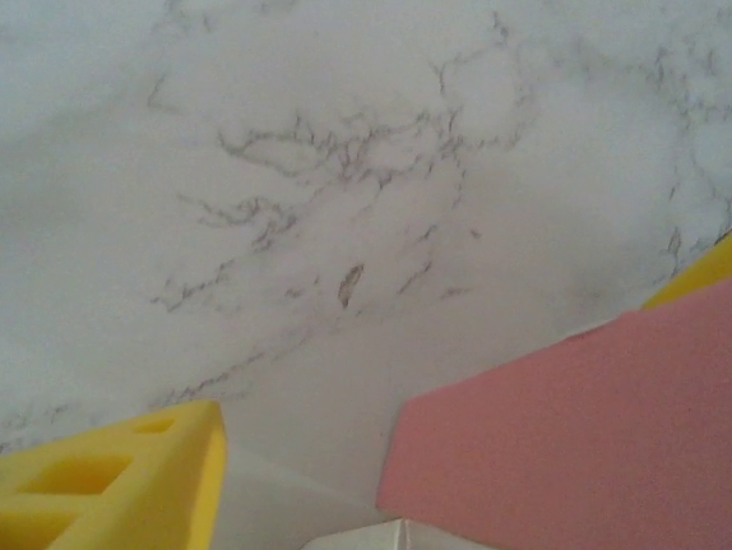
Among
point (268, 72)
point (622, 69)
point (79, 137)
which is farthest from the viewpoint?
point (622, 69)

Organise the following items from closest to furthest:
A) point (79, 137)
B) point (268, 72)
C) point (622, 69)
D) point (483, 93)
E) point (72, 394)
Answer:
point (72, 394) < point (79, 137) < point (268, 72) < point (483, 93) < point (622, 69)

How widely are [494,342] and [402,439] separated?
0.045 metres

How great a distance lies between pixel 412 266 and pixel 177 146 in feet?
0.268

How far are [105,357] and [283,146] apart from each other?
0.084 metres

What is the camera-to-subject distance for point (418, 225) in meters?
0.164

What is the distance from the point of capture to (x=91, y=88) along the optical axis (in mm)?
155

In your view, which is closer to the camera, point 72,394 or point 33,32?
point 72,394

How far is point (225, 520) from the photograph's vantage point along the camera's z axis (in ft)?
0.372

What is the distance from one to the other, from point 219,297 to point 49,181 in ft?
0.193

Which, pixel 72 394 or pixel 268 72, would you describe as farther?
pixel 268 72

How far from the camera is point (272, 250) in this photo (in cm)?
14.6

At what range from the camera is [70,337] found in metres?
0.122

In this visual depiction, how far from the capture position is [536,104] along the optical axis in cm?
20.6

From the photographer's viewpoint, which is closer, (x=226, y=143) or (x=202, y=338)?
(x=202, y=338)

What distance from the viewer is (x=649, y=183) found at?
203 millimetres

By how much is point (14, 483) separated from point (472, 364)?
11.3cm

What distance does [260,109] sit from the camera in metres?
0.168

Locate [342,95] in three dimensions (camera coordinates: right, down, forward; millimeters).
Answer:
(-9, -65, 180)

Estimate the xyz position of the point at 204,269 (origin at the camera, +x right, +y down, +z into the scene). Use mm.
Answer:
(-45, -1, 138)

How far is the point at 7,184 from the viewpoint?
0.440ft

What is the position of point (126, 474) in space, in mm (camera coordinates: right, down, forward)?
(-32, 26, 65)

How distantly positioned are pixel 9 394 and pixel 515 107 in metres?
0.193
